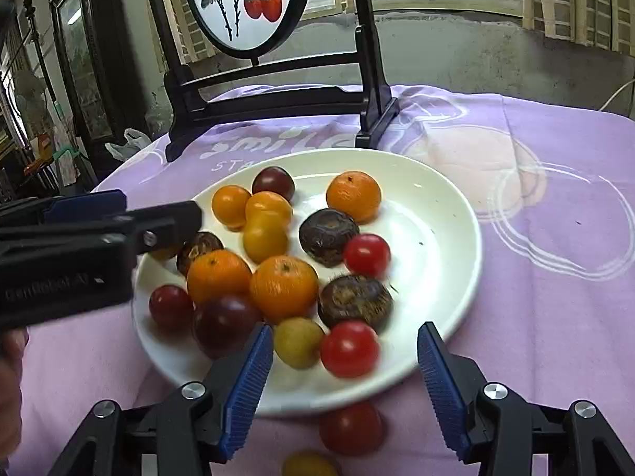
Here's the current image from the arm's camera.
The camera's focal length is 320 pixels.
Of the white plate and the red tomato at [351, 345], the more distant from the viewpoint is the white plate.
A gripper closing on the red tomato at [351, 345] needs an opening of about 2.9 centimetres.
